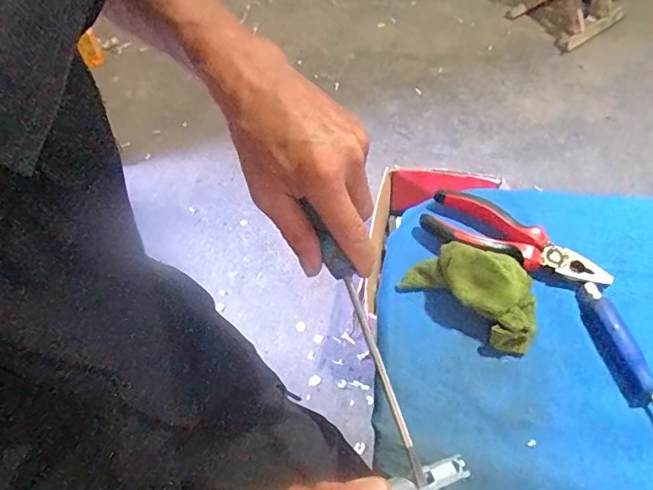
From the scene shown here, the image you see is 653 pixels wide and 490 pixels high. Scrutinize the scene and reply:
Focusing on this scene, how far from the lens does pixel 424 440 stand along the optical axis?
353mm

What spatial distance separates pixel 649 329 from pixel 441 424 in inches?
7.23

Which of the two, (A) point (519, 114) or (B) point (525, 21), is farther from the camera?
(B) point (525, 21)

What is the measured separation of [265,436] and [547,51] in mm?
1676

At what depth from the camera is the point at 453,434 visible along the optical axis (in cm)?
35.7

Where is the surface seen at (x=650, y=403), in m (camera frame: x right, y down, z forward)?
(0.233, 0.114, 0.358)

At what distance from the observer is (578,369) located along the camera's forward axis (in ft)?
1.245

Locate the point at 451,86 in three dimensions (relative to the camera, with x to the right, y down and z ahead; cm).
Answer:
(38.2, -48.5, 152.4)

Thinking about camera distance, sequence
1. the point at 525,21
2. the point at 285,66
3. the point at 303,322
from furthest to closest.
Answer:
the point at 525,21 > the point at 303,322 > the point at 285,66

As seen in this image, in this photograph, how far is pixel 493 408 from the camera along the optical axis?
36.9 cm

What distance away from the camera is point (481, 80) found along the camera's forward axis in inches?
58.13

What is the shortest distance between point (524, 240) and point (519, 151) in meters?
1.058

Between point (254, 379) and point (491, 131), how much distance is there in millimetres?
1191

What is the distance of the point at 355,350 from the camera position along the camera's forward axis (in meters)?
1.077

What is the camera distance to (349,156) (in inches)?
12.44

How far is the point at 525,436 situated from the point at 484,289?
109mm

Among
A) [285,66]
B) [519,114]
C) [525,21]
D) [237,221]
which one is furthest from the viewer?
[525,21]

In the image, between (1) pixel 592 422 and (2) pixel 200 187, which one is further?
(2) pixel 200 187

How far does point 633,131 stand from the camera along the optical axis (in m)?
1.387

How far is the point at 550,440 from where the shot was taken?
35.2 centimetres

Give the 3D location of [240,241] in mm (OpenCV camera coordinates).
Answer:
(-217, -8, 1262)

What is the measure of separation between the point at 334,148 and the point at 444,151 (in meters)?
1.129

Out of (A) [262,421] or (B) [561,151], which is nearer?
(A) [262,421]
